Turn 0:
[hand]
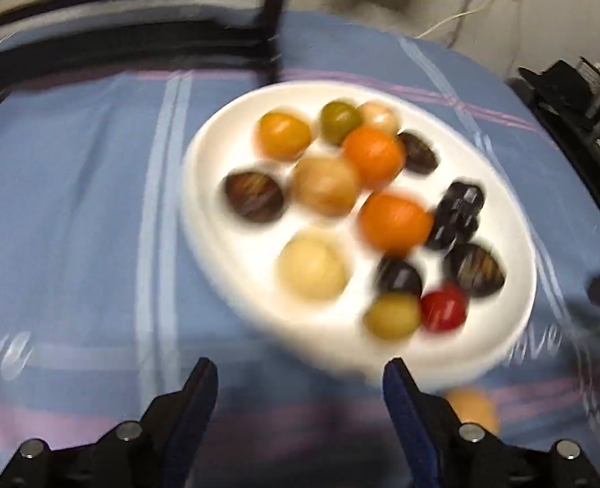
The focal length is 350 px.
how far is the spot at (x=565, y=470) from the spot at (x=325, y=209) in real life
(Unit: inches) It comes to 7.3 inches.
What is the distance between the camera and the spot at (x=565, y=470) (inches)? Close to 1.9 inches.
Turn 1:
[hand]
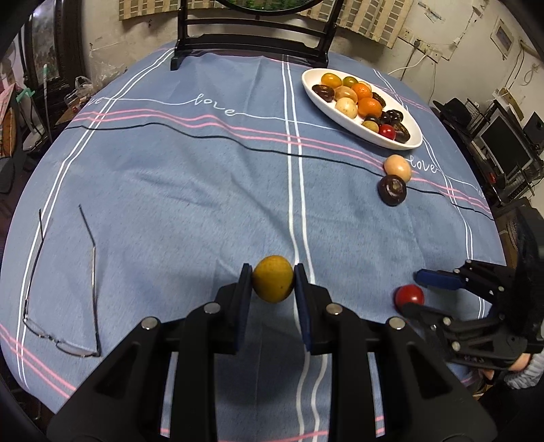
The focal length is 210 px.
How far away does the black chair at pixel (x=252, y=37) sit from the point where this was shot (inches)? About 14.0 inches from the camera.
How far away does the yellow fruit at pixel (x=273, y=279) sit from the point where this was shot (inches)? Estimated at 4.1 inches.
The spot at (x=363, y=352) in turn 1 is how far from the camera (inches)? I'd say 2.0 inches.
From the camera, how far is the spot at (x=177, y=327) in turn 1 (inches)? 2.6 inches from the camera.
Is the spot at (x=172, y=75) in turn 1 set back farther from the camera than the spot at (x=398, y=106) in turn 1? No.
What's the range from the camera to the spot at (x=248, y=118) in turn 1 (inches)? Roughly 10.5 inches.
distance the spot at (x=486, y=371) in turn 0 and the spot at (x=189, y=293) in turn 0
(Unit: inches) Around 7.6 inches.
